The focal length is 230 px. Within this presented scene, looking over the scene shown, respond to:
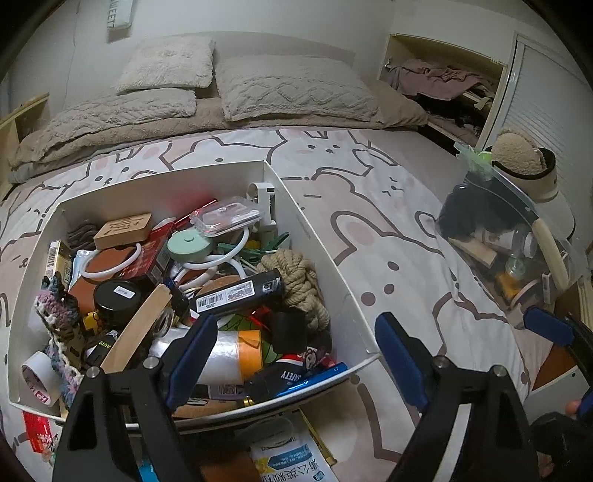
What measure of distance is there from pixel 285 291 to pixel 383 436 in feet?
0.618

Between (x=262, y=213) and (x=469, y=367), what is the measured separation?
34.1 cm

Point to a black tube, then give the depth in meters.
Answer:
(237, 293), 0.166 meters

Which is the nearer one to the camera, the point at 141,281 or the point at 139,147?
the point at 141,281

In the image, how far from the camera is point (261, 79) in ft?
2.139

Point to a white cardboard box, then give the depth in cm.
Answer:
(304, 225), 20.2 cm

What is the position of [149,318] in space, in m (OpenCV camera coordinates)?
(-0.107, 0.048, 0.140)

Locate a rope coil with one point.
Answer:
(293, 274)

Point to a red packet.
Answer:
(37,430)

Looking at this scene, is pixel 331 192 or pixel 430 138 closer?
pixel 331 192

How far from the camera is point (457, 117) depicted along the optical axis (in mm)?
844

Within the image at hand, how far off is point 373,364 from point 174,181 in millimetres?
322

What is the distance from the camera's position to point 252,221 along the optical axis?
234 mm

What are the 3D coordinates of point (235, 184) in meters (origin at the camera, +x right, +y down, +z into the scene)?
(-0.076, -0.090, 0.280)

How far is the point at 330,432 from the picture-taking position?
171mm

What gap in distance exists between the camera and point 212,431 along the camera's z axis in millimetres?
147

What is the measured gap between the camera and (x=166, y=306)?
0.511ft

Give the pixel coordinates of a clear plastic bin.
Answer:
[519,237]

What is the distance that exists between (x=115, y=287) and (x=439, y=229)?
0.561m

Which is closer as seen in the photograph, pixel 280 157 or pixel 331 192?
pixel 331 192

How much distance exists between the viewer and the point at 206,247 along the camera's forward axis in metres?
0.211

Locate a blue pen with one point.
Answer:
[315,378]

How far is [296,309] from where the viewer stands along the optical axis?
165 mm
